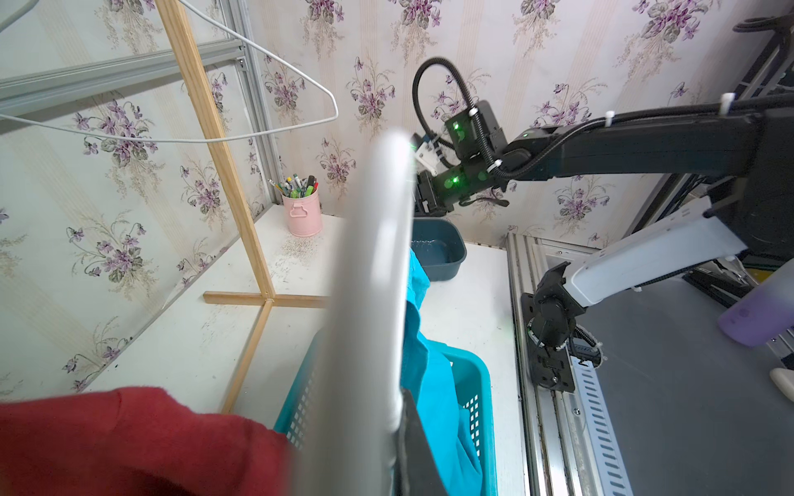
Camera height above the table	486 mm
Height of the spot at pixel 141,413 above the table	372 mm
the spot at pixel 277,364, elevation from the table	0 mm
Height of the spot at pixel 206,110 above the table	366 mm
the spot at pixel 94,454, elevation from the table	374 mm
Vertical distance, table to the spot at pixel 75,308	94 mm
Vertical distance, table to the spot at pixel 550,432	0 mm
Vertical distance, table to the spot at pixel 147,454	362 mm
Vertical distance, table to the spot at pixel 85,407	384 mm
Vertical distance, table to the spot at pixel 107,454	372 mm
